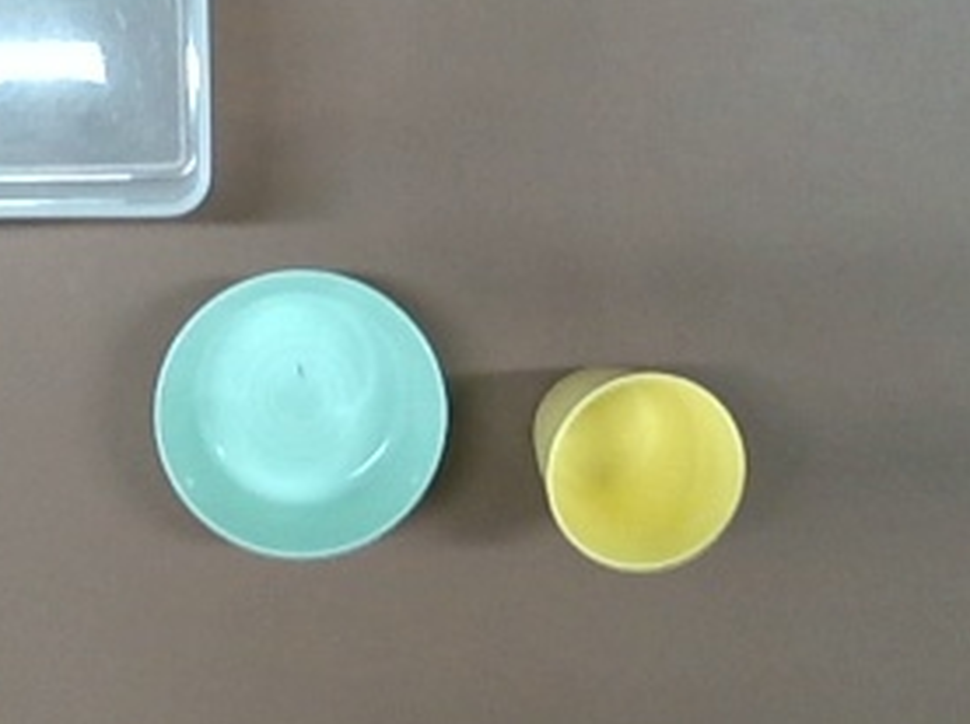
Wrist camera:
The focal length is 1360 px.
will need to grip the mint-green bowl, how wide is it
(1) 26 centimetres
(2) 12 centimetres
=> 2
Please tell me the depth of the mint-green bowl as seen from the camera.
(1) 30 centimetres
(2) 60 centimetres
=> 2
Guess how far the yellow cup is from the lens.
(1) 56 centimetres
(2) 109 centimetres
(3) 211 centimetres
=> 1
